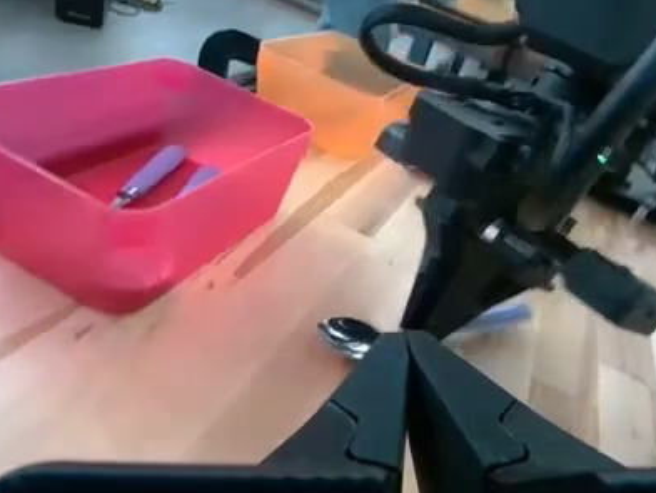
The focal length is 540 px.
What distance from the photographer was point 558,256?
0.23 meters

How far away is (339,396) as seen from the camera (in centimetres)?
7.4

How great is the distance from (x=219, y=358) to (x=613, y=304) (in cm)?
18.0

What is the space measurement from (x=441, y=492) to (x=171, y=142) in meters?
0.39

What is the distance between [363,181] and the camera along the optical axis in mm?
484

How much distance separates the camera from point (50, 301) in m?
0.27

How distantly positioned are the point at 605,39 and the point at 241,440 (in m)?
0.21

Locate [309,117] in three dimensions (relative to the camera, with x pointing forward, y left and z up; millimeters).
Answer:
(502, 16, 118)

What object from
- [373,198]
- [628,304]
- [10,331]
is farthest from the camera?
[373,198]

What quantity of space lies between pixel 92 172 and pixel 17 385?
0.18 m

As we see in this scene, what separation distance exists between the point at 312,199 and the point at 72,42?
319.9cm

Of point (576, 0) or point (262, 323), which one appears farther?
point (262, 323)

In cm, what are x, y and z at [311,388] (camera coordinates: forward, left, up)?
(26.5, 0.8, -7.0)

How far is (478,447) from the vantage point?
61 millimetres

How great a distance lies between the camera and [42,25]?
317.2 centimetres

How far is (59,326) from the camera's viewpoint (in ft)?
0.84

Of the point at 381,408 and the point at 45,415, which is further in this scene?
the point at 45,415

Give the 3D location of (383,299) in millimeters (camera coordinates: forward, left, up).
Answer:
(344, -36, -34)

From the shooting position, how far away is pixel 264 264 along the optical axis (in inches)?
13.38

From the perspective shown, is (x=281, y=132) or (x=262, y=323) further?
(x=281, y=132)

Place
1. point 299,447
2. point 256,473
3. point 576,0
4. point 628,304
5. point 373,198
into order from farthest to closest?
point 373,198
point 628,304
point 576,0
point 299,447
point 256,473

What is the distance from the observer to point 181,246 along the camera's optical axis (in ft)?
0.92

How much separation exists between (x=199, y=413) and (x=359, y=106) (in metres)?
0.32
